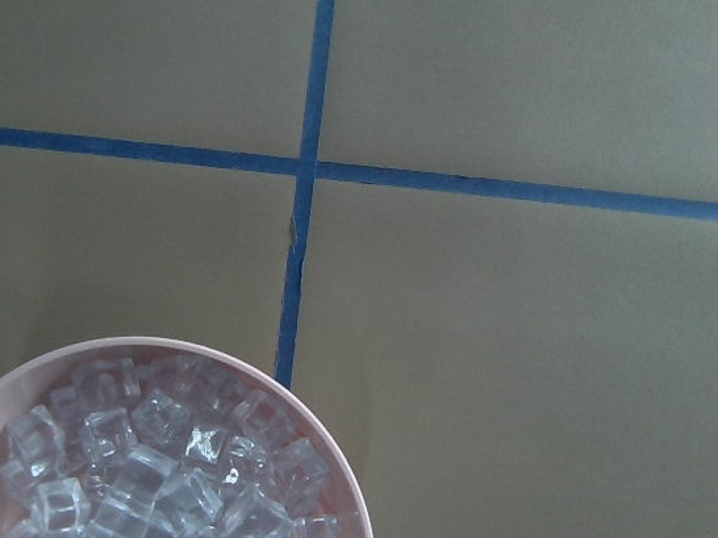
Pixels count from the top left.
Tell me if the ice at (x=37, y=441) would slide into a 10 millimetres opening without touching the sides.
no
i need the depth for the ice at (x=37, y=441)
Measure in mm.
about 293 millimetres
